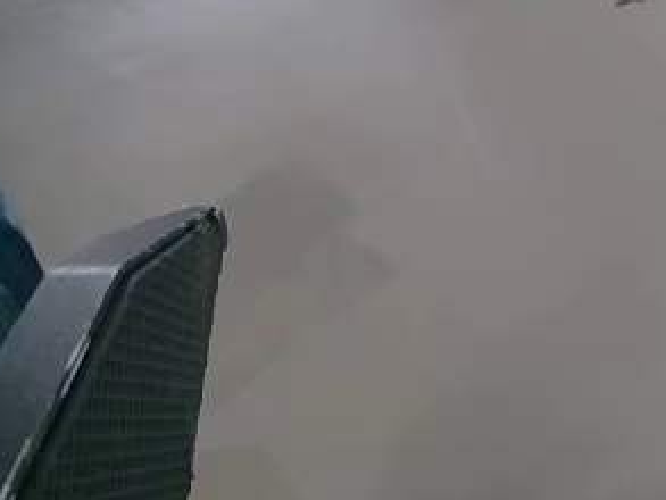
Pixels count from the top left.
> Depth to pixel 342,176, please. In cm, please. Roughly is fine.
23 cm
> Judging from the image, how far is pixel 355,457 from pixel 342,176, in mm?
83 mm
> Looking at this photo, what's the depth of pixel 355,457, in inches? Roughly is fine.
7 in
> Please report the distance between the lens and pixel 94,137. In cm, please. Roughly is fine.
28 cm
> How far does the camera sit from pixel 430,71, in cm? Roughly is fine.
25 cm
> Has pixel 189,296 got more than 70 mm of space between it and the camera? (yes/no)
Yes
